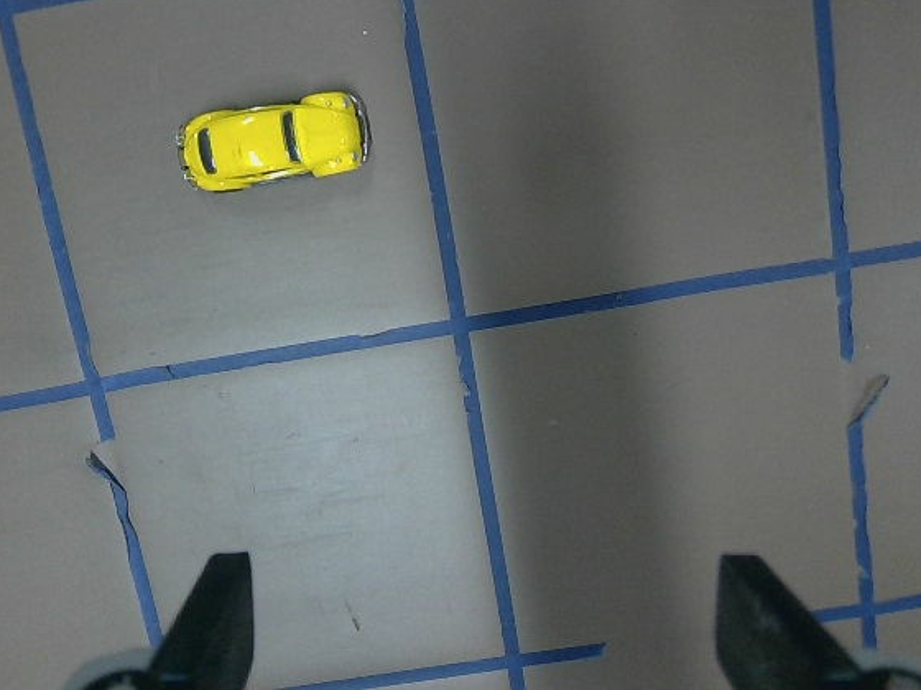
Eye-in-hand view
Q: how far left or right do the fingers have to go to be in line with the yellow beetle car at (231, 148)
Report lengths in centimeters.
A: 12.3 centimeters left, roughly.
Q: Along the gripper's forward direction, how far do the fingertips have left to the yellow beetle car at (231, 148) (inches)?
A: 11.6 inches or so.
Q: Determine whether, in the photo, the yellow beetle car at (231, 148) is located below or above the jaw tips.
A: The yellow beetle car at (231, 148) appears above the jaw tips in the photo.
